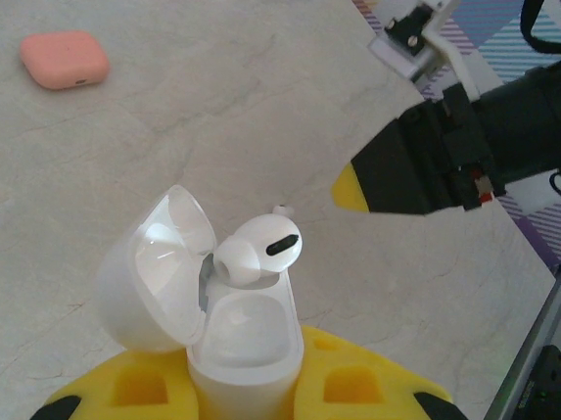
In this image, the depth of the shut pink case @ x=64, y=58 is roughly 11 inches.
The distance of the white charging case @ x=248, y=348 from the shut pink case @ x=64, y=58 is about 11 inches.
